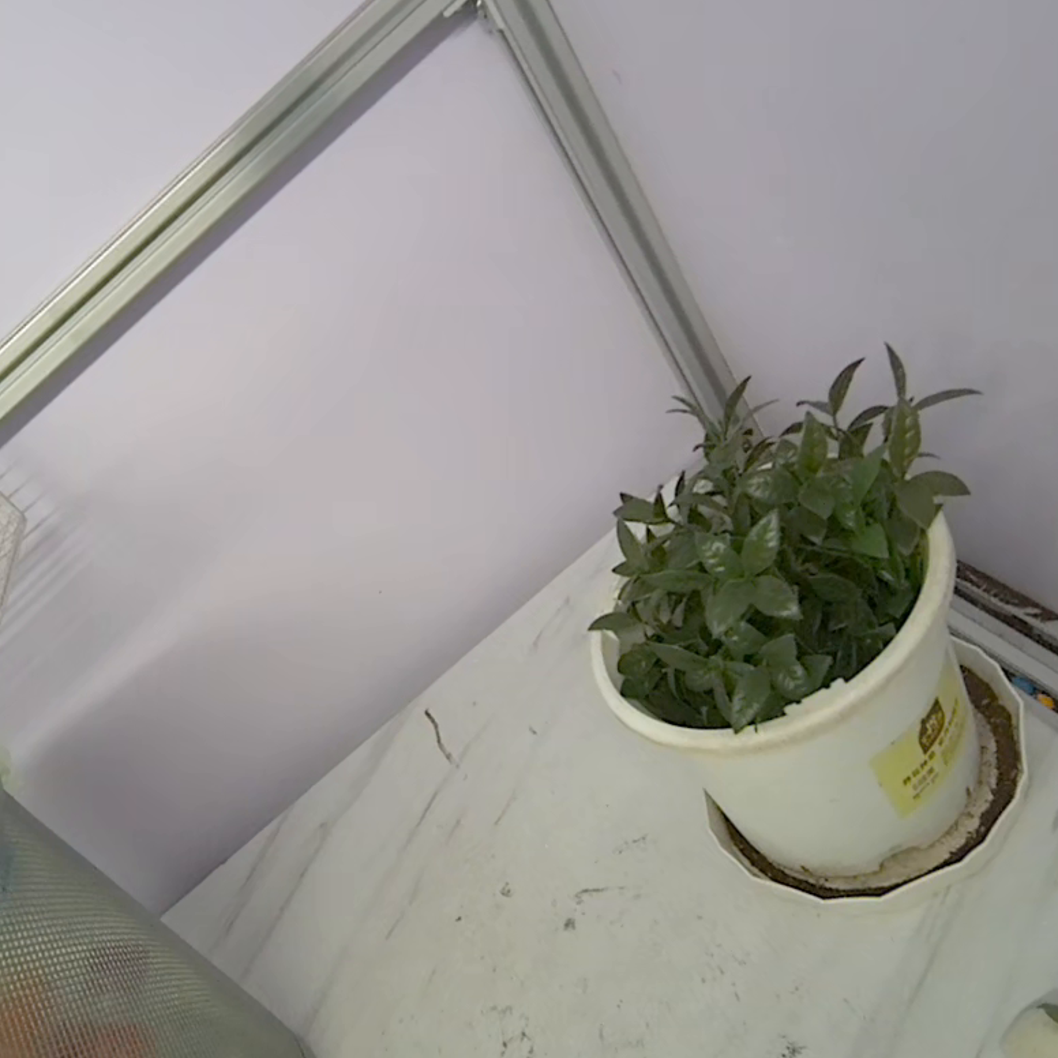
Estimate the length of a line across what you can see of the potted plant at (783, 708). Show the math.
True size ≈ 20.2 cm
Opposite edges: (781, 430), (785, 864)
Size in the image = √((785 - 781)² + (864 - 430)²) = 434 px
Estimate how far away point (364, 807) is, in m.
0.731
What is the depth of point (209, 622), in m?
0.726
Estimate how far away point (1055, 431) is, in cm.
43.2
